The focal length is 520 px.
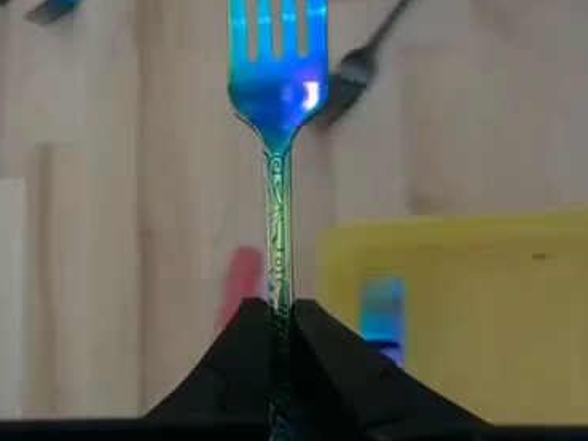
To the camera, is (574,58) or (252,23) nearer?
(252,23)

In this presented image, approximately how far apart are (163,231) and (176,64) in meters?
0.123

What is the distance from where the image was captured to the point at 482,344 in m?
0.330

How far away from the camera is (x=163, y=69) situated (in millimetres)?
375

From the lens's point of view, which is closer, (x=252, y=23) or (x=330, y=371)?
(x=330, y=371)

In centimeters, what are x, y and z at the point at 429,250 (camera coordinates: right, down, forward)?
(8.6, 2.0, 34.0)

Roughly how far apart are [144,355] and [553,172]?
29.4cm

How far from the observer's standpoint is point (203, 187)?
0.361 metres

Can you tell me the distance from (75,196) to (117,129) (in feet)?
0.192

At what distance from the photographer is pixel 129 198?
14.37 inches

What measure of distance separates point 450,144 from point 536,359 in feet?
0.472

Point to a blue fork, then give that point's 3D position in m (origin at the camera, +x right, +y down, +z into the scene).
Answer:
(276, 91), at (-0.004, -0.027, 0.109)

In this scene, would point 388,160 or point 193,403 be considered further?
point 388,160

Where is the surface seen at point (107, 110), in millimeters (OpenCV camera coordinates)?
(-139, -82, 375)

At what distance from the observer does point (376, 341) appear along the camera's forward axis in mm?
332

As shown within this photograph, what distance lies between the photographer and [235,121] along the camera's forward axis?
1.196 ft

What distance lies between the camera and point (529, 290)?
331 mm

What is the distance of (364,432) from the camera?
6.2 centimetres
